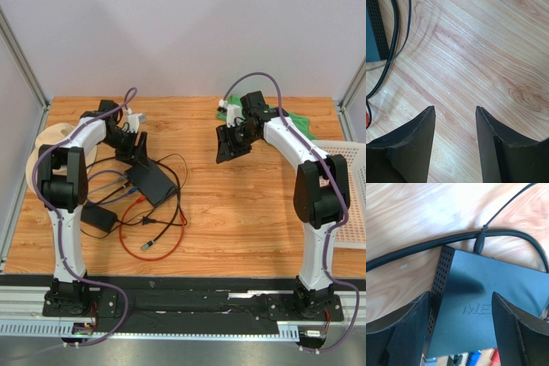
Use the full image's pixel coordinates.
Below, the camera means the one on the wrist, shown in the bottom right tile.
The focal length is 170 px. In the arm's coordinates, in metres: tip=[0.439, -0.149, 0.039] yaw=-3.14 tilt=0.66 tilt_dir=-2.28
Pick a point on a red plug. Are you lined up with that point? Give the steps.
Red plug: at (493, 357)
Spot straight below the gripper: (461, 297)
Gap right in the image ≈ 0.078 m
Gap up in the image ≈ -0.151 m
Image right, in the arm's axes = (cos(yaw), sin(yaw)) = (cos(-3.14), sin(-3.14)) = (-1.000, -0.002)
Image up, in the arm's axes = (-sin(yaw), cos(yaw)) = (0.002, -1.000)
Move = gap right * image right + gap up * image up = 0.078 * (-1.000, -0.002) + (-0.151) * (0.002, -1.000) = (-0.078, 0.151) m
Target = tip + move = (0.439, -0.149) + (-0.078, 0.151) = (0.361, 0.002) m
Distance to move = sqrt((-0.078)^2 + 0.151^2) = 0.170 m
Lined up (within 0.02 m)? 0.170 >= 0.02, so no
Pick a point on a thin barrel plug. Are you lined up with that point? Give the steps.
Thin barrel plug: at (479, 243)
Spot straight below the gripper: (461, 297)
Gap right in the image ≈ 0.028 m
Gap up in the image ≈ 0.042 m
Image right, in the arm's axes = (cos(yaw), sin(yaw)) = (cos(-3.14), sin(-3.14)) = (-1.000, -0.002)
Image up, in the arm's axes = (-sin(yaw), cos(yaw)) = (0.002, -1.000)
Move = gap right * image right + gap up * image up = 0.028 * (-1.000, -0.002) + 0.042 * (0.002, -1.000) = (-0.028, -0.042) m
Target = tip + move = (0.439, -0.149) + (-0.028, -0.042) = (0.411, -0.191) m
Distance to move = sqrt((-0.028)^2 + (-0.042)^2) = 0.050 m
Lined up (within 0.02 m)? 0.050 >= 0.02, so no
